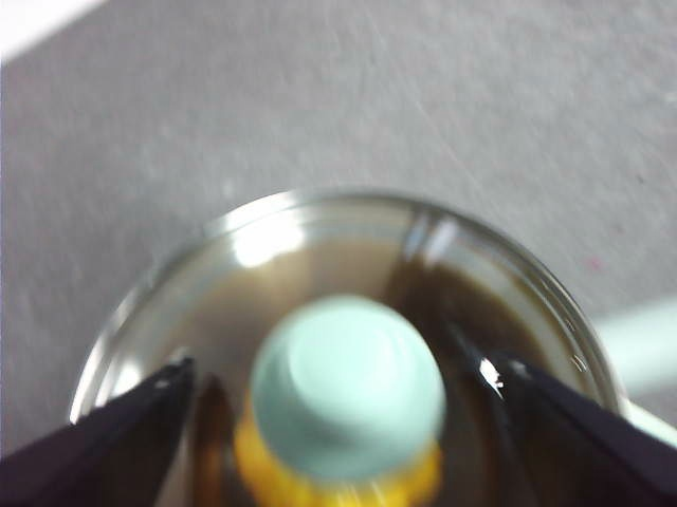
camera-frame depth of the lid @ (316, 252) 18.3 centimetres.
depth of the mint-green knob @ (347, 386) 10.1 centimetres.
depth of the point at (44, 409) 28.1 centimetres.
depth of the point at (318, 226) 18.3 centimetres.
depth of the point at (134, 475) 9.5 centimetres.
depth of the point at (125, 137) 39.2 centimetres.
